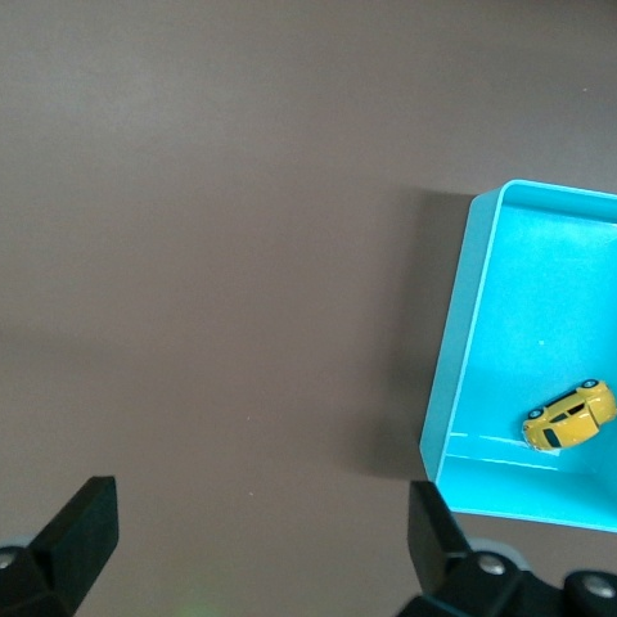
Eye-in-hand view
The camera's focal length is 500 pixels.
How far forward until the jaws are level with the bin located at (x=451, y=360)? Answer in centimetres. Around 33.0 centimetres to go.
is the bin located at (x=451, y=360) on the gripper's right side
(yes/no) yes
